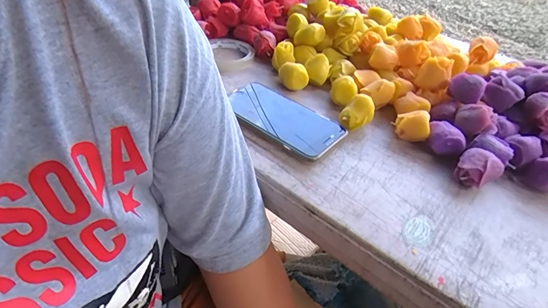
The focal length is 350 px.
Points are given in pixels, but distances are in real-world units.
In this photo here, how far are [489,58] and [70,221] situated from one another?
56.4 cm

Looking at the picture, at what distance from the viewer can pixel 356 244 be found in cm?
31.8

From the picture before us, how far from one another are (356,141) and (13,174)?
331mm

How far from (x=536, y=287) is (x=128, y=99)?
348 mm

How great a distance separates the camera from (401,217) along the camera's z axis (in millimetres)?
332

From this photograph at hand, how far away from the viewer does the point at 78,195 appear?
7.92 inches

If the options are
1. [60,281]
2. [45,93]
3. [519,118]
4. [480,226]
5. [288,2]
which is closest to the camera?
[45,93]

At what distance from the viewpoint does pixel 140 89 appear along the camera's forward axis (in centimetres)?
21.0

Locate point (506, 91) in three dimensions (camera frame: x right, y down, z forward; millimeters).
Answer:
(284, -77, 422)

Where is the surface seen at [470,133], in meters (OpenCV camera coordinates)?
(0.227, -0.024, 0.398)

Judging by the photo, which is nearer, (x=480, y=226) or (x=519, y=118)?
(x=480, y=226)

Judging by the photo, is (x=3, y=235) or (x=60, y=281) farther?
(x=60, y=281)

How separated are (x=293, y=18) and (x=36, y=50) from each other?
0.440 metres

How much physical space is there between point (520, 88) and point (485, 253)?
0.225 m

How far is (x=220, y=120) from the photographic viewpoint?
10.62 inches

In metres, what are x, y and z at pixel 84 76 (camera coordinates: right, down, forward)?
(-0.106, -0.043, 0.192)

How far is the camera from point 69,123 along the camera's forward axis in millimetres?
192

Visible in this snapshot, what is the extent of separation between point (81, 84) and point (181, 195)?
120 millimetres

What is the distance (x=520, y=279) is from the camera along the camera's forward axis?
29.1 centimetres

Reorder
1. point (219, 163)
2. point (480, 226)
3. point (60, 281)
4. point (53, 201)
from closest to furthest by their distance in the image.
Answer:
point (53, 201) < point (60, 281) < point (219, 163) < point (480, 226)

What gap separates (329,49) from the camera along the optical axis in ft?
1.746

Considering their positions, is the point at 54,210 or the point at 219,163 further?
the point at 219,163

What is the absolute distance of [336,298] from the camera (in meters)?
0.428
